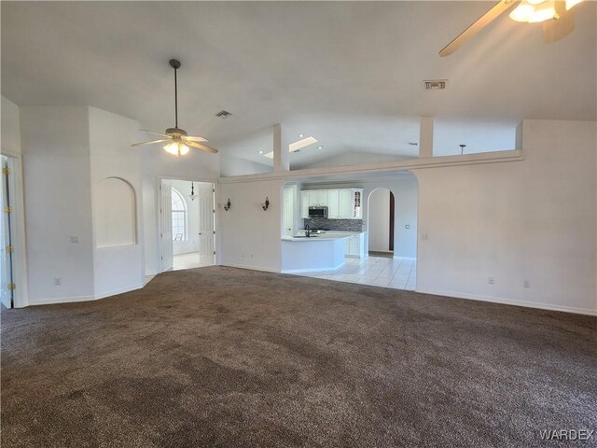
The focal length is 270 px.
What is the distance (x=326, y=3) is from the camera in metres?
2.55

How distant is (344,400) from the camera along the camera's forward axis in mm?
2133

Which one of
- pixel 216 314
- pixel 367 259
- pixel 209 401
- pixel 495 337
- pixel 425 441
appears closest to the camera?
pixel 425 441

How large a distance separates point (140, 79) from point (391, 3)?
3441 mm

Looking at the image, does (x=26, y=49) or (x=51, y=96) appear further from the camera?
(x=51, y=96)

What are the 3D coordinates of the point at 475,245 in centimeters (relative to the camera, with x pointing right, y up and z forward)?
(303, -38, 465)

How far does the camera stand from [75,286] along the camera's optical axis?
451cm

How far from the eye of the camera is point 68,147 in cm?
437

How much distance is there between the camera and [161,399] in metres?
2.16

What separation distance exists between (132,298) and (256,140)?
4.60 m

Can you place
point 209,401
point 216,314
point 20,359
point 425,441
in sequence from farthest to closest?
point 216,314
point 20,359
point 209,401
point 425,441

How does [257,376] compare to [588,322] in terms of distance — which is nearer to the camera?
[257,376]

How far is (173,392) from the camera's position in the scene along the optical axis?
2.23 m

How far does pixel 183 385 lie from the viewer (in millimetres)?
2312

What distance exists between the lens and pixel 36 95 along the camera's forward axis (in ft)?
13.0

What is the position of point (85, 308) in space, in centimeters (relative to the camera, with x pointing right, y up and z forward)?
(-328, -130, 417)

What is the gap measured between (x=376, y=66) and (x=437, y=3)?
1022 millimetres

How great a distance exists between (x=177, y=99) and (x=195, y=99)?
292mm

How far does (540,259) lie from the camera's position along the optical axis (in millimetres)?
4230

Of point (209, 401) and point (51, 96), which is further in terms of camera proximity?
point (51, 96)

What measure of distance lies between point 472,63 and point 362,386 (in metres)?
3.59

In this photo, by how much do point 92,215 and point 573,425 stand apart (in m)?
6.16

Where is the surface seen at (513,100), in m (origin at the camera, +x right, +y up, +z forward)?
(2.94, 1.69, 3.71)
